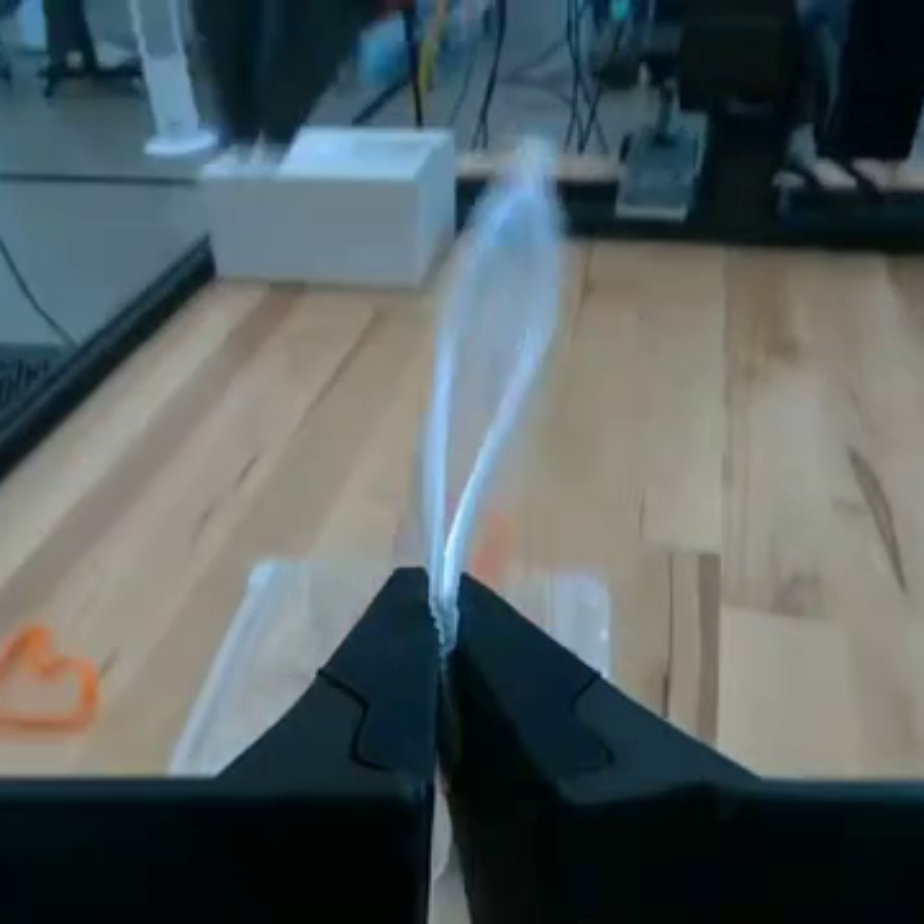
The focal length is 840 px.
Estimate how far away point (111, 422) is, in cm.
48.6
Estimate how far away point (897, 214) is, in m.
0.55
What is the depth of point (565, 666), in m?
0.08
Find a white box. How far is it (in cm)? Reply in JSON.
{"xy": [332, 216], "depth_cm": 56.1}
